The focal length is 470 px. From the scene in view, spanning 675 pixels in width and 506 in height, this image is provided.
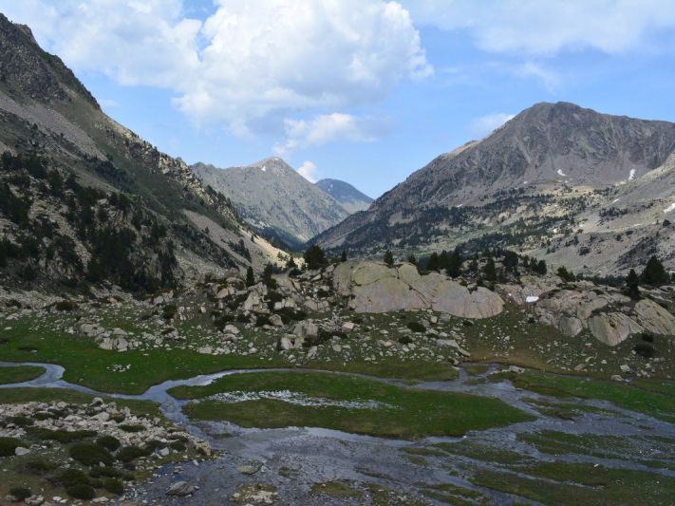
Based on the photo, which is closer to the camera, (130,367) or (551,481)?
(551,481)

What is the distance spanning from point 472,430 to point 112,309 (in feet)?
200

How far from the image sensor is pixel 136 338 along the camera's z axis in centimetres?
6753

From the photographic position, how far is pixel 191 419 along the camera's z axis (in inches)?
1706

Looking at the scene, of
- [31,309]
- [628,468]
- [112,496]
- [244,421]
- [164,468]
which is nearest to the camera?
[112,496]

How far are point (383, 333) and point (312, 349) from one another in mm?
14553

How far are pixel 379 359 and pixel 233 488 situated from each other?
44.0 meters

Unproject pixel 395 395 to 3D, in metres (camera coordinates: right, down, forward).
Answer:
(6.64, 16.40, 54.41)

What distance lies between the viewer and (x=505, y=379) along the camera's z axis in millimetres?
66467

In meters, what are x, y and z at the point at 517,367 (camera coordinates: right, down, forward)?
(27.48, 17.58, 72.37)

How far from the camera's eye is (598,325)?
80246 mm

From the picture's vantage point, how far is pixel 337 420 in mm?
45048

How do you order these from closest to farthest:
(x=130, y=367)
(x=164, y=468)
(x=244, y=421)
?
1. (x=164, y=468)
2. (x=244, y=421)
3. (x=130, y=367)

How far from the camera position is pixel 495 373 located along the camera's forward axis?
68.6m

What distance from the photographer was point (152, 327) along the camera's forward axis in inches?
2856

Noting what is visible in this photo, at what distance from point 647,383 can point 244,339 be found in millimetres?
58534

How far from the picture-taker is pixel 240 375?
5852cm

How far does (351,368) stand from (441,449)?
28.1 meters

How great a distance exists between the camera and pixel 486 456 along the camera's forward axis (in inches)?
1488

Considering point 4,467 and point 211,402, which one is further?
point 211,402

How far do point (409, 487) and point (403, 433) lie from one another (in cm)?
1192

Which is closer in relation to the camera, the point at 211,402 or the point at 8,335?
the point at 211,402

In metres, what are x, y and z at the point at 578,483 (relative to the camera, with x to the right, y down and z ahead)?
(16.59, 15.91, 32.70)
